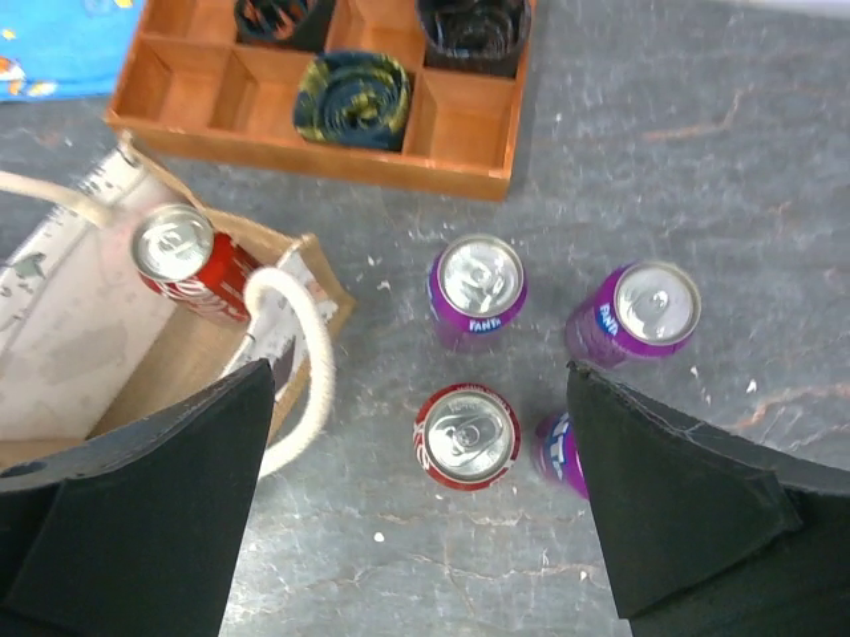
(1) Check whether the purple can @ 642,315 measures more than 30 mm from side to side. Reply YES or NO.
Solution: YES
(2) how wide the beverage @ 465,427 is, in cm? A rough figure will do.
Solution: approximately 6 cm
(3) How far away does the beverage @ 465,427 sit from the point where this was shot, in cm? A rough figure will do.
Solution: approximately 30 cm
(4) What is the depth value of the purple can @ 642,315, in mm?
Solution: approximately 320 mm
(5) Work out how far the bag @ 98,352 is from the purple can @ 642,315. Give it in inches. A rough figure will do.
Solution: approximately 15 in
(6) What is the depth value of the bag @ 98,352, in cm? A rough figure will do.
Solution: approximately 38 cm
